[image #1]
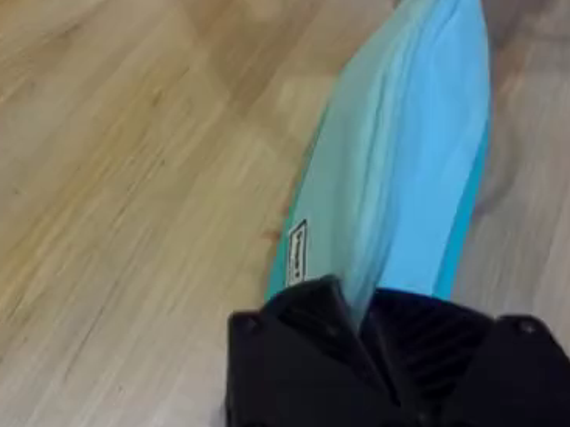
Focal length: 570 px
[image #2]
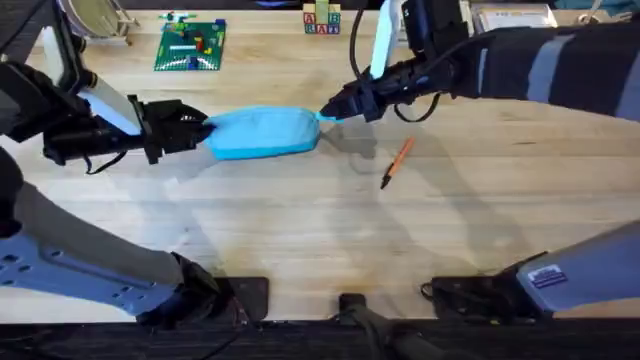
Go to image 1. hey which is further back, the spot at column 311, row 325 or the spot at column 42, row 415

the spot at column 42, row 415

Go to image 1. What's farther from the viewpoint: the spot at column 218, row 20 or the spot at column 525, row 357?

the spot at column 218, row 20

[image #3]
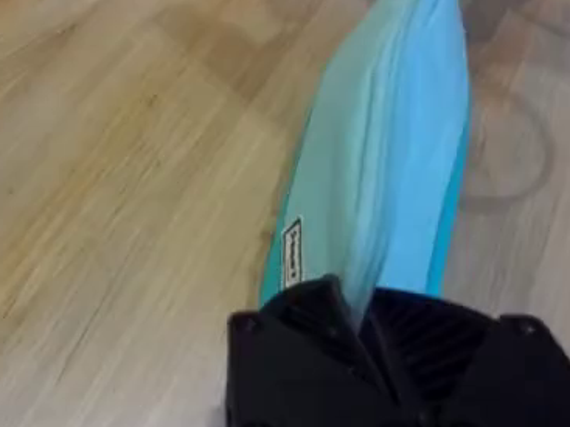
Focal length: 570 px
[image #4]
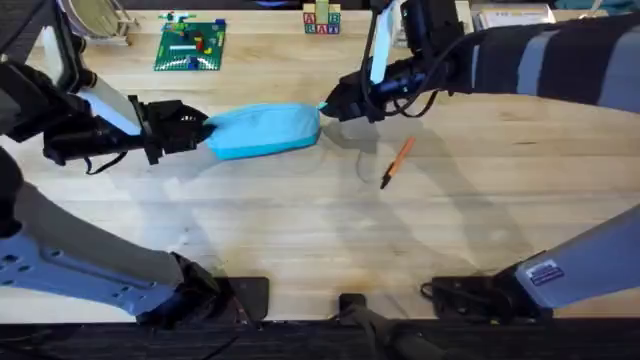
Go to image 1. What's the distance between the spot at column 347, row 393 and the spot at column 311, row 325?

approximately 2.9cm

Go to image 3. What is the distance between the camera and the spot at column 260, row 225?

approximately 29.9cm

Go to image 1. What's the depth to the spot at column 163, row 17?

approximately 38.3cm

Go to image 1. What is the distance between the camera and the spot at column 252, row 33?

approximately 37.9cm

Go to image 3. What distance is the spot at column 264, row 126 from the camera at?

approximately 33.7cm

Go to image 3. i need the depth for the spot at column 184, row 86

approximately 35.0cm

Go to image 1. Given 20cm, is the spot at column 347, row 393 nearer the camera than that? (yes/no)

yes

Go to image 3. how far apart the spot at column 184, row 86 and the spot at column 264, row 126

approximately 5.9cm

